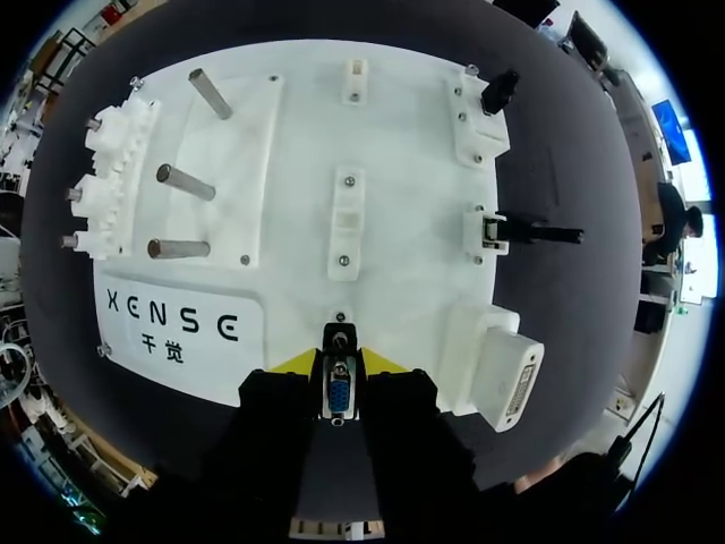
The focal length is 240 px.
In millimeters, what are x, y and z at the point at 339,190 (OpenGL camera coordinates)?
(-5, 38, -120)

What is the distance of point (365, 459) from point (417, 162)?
0.213m

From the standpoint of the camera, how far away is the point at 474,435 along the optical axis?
0.498ft

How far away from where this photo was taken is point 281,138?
0.118m

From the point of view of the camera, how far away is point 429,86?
12.2 centimetres

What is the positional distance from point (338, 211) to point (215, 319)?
0.091 metres

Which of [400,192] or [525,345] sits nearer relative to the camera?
[525,345]

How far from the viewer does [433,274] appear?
0.129 meters

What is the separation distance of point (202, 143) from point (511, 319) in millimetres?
197

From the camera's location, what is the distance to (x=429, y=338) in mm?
131

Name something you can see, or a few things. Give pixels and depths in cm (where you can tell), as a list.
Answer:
- white board (293, 147): 11.9 cm
- multi-pin plug (339, 391)
- small white bracket (348, 215): 11.8 cm
- black USB connector (499, 91): 8.3 cm

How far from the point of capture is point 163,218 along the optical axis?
11.3cm

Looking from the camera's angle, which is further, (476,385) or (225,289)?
(225,289)

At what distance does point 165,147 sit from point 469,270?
0.693ft

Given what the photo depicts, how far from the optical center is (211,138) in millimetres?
109

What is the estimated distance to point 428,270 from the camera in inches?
5.05

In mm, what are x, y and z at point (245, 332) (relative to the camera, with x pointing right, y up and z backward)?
(-58, -38, -121)

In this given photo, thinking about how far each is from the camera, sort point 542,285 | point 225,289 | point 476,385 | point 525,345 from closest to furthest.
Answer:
point 525,345 → point 476,385 → point 225,289 → point 542,285
